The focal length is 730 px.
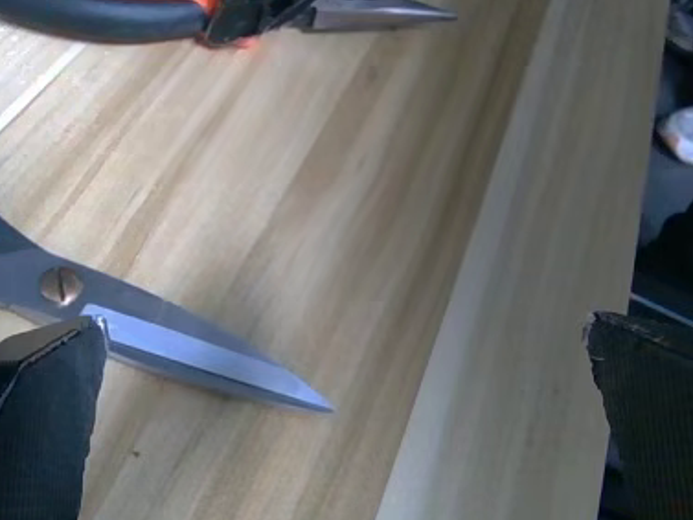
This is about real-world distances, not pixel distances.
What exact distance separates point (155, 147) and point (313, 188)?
0.157 ft

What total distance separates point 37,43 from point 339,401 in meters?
0.140

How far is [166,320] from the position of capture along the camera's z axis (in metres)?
0.170

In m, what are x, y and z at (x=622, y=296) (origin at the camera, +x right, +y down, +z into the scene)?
(0.087, 0.012, 0.239)

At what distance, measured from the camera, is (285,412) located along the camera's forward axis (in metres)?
0.176

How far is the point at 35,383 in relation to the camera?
7.6 cm

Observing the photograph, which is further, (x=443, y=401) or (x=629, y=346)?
(x=443, y=401)

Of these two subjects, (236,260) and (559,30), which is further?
(559,30)

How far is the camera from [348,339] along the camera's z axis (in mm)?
194

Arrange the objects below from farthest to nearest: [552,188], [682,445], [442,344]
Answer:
[552,188]
[442,344]
[682,445]

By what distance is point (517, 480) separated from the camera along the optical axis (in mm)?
186

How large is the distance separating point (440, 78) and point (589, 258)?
0.082 meters

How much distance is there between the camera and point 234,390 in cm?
16.8

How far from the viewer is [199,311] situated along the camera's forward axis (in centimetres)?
18.4

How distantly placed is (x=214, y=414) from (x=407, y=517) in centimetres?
5.2

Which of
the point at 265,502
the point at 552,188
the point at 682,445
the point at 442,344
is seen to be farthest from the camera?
the point at 552,188

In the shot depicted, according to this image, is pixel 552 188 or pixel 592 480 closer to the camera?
pixel 592 480

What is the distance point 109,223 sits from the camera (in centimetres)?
18.8

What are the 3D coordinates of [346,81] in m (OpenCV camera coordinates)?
(0.000, -0.060, 0.249)

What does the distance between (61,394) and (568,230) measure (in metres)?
0.195

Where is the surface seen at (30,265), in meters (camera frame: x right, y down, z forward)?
(-0.076, 0.001, 0.168)

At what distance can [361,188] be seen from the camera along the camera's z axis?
22.6 centimetres

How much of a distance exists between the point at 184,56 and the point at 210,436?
4.97 inches
